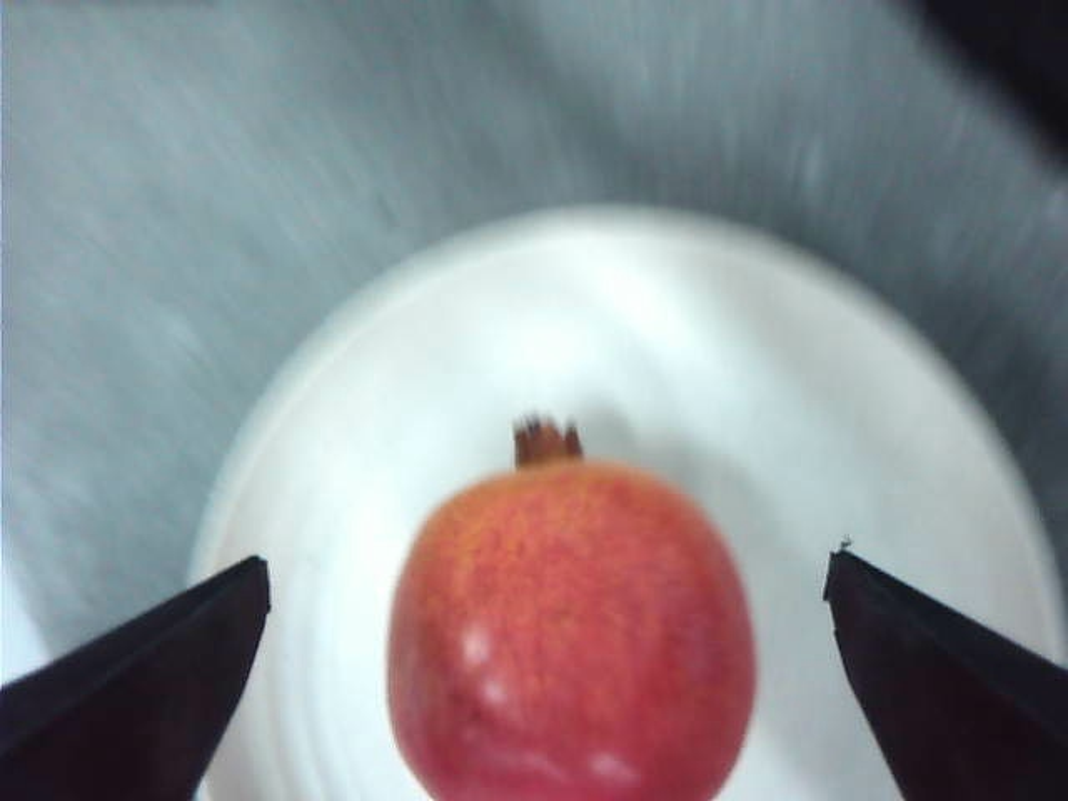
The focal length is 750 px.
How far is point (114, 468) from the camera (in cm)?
22.5
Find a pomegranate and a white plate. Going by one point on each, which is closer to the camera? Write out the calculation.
Pomegranate: at (573, 634), depth ≈ 12.8 cm
White plate: at (713, 359), depth ≈ 19.9 cm
Compare the depths: 12.8 < 19.9
Closer to the camera: pomegranate
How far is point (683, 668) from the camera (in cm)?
12.8
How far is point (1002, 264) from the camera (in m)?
0.199
